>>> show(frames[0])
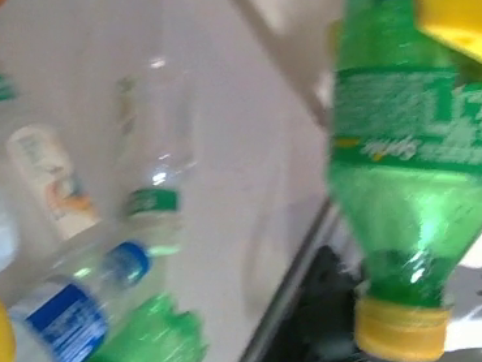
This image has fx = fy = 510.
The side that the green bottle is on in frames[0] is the right.
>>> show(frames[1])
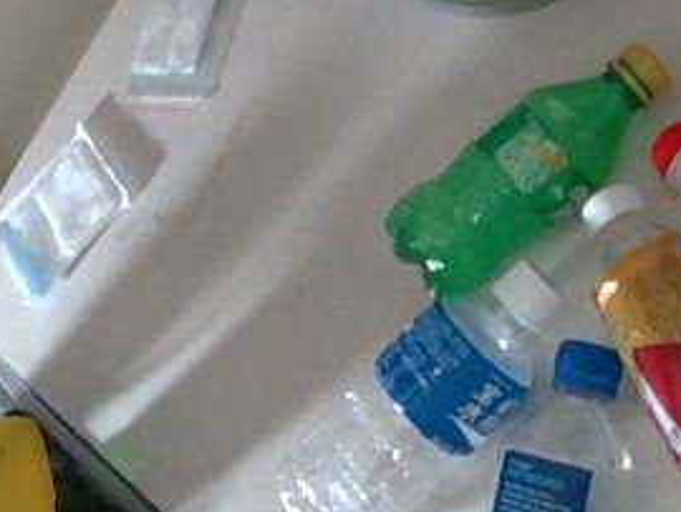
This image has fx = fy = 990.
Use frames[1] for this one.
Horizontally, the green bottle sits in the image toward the right.
